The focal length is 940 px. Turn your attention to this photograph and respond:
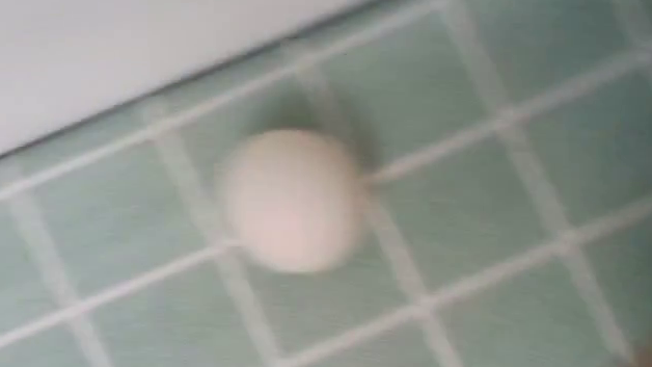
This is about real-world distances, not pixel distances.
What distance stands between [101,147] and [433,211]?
0.10 m

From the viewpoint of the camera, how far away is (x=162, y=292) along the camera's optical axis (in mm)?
270

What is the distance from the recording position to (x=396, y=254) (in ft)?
0.87

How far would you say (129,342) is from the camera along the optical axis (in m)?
0.27

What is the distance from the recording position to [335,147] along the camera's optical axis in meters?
0.27

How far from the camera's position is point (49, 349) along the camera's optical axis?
0.888ft

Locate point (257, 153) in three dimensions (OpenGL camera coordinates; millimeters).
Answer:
(-19, 8, -272)

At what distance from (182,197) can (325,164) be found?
0.04 metres

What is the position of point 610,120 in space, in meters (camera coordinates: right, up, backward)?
(0.082, 0.018, -0.269)

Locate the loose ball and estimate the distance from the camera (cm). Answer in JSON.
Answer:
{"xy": [292, 197], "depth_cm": 27.0}

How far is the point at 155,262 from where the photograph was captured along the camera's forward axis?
10.69 inches

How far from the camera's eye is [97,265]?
0.27 meters

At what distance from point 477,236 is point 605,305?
0.135ft

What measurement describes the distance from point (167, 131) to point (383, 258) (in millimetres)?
72

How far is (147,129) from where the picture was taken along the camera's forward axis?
0.910 ft
